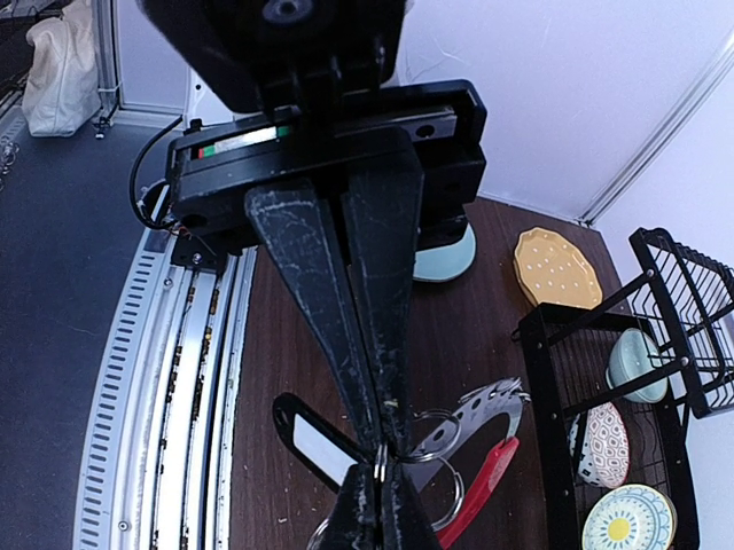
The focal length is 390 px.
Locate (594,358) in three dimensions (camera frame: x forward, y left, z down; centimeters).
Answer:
(55.8, -36.4, 14.2)

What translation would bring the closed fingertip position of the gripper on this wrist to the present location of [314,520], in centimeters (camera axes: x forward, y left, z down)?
(23.6, 5.8, 19.1)

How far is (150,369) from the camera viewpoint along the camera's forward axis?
356mm

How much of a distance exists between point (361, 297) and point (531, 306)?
1.781ft

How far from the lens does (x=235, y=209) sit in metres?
0.105

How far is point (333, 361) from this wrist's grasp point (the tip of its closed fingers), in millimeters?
35

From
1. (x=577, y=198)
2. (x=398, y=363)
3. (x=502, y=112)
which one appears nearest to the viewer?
(x=398, y=363)

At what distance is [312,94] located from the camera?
72mm

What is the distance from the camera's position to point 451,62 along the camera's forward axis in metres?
0.544

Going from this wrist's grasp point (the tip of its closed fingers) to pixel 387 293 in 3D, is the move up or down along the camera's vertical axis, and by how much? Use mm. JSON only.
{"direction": "up", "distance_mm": 49}

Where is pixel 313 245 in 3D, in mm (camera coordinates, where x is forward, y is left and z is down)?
(95, 14, -6)

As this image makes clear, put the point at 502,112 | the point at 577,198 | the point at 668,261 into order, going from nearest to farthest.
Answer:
1. the point at 668,261
2. the point at 502,112
3. the point at 577,198

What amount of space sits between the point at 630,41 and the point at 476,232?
44.3 cm

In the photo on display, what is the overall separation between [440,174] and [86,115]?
645mm

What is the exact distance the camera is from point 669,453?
1.472 feet

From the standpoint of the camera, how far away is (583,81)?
0.556 meters

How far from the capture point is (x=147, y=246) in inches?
16.90

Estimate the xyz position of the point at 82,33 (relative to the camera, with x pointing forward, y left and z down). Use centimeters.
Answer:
(41.3, 45.7, -37.5)

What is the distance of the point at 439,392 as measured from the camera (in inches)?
17.66

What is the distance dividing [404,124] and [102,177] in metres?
0.541

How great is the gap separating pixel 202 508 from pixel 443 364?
322 mm

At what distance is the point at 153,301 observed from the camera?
1.300 ft

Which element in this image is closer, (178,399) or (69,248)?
(178,399)

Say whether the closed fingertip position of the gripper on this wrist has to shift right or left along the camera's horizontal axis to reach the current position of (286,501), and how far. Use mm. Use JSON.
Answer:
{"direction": "left", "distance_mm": 86}

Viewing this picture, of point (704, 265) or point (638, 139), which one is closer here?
point (704, 265)

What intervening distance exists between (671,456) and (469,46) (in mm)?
722

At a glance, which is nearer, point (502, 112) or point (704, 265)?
point (704, 265)
